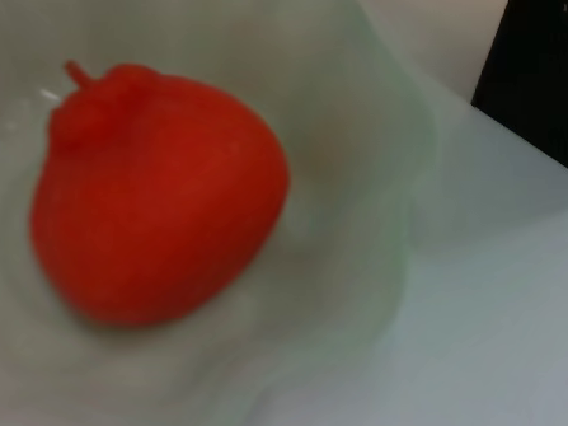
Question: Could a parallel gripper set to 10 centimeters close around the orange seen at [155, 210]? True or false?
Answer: true

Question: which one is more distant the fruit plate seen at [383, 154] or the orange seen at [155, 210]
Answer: It's the fruit plate.

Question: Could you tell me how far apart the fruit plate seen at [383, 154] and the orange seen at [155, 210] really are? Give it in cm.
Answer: It's about 9.0 centimeters.

